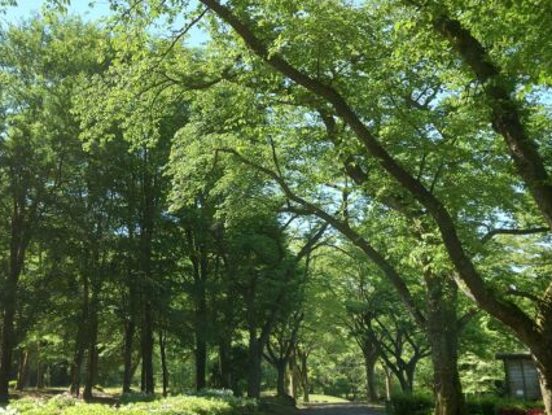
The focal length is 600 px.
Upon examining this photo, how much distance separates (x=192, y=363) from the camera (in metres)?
55.0

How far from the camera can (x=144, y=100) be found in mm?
11793

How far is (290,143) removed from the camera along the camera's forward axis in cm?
1641

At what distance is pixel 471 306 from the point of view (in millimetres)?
21527

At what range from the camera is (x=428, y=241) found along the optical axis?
39.3 ft

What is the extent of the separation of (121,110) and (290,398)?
3015 centimetres

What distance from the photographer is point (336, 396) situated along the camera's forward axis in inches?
2693

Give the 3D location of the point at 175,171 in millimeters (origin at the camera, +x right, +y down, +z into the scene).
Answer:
(-2992, -1064, 17894)

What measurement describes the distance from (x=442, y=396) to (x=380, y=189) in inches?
310

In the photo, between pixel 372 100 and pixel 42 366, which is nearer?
pixel 372 100

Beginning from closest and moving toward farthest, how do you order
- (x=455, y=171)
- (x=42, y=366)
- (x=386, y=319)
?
(x=455, y=171) < (x=386, y=319) < (x=42, y=366)

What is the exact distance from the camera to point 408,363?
41.9m

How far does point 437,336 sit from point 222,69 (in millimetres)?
10215

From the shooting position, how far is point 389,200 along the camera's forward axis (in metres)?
13.2

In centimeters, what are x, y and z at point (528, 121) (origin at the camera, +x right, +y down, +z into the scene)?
(416, -143, 1007)

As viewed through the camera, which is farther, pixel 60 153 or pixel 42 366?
pixel 42 366

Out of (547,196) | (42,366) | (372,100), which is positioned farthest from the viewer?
(42,366)

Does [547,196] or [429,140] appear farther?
[429,140]

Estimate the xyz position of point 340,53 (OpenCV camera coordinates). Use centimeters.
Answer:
(112, -268, 1056)

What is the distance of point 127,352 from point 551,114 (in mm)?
22573

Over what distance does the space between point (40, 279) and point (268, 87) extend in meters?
19.2

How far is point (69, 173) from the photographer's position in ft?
87.9

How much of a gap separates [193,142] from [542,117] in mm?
9248
